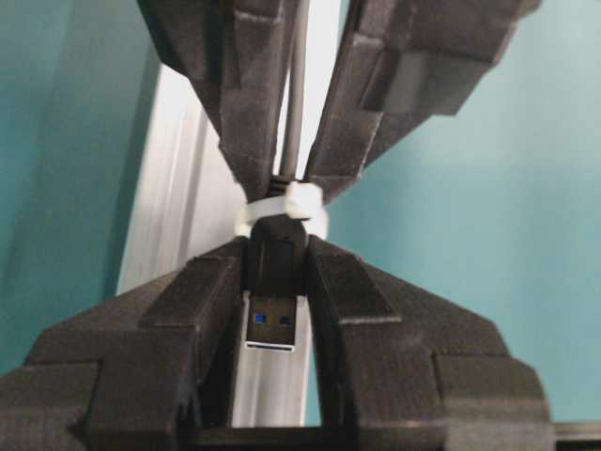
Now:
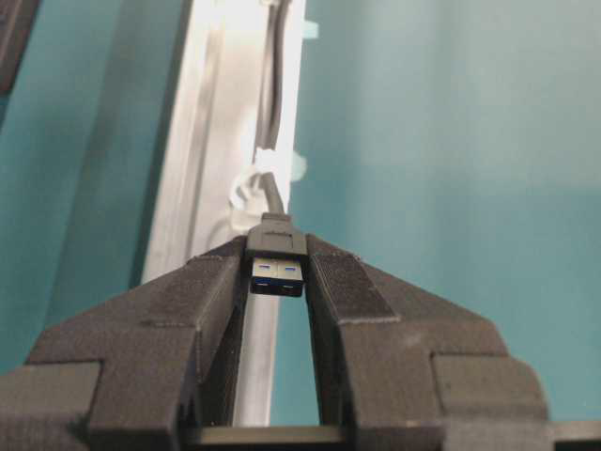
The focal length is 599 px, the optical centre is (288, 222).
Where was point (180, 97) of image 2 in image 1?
[166, 75]
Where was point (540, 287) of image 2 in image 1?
out of view
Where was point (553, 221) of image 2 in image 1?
out of view
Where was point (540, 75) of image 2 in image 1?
out of view
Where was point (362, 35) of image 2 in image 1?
out of view
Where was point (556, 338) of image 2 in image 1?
out of view
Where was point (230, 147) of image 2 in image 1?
hidden
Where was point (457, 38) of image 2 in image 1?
out of view
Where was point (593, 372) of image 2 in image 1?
out of view
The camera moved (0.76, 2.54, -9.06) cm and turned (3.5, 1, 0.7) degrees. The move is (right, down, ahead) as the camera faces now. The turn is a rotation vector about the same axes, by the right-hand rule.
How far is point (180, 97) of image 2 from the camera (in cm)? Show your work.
Match in image 1: (166, 75)
Lens distortion: small
With the camera's turn undone = (166, 75) rotated by (-3.5, -1, -0.7) degrees = (155, 114)
Shift in x = 155 - 180 = -25 px
Pixels from centre = 155 - 288 = -133 px
Depth = (focal length · move right - pixels from centre · move ahead) / shift = (599 · 0.76 - (-133) · (-9.06)) / (-25) = (455.24 - 1204.98) / (-25) = -749.74 / (-25) = 30.0 cm
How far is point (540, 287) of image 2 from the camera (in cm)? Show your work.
Match in image 1: out of view, so can't triangulate
Estimated depth ≈ 30.3 cm
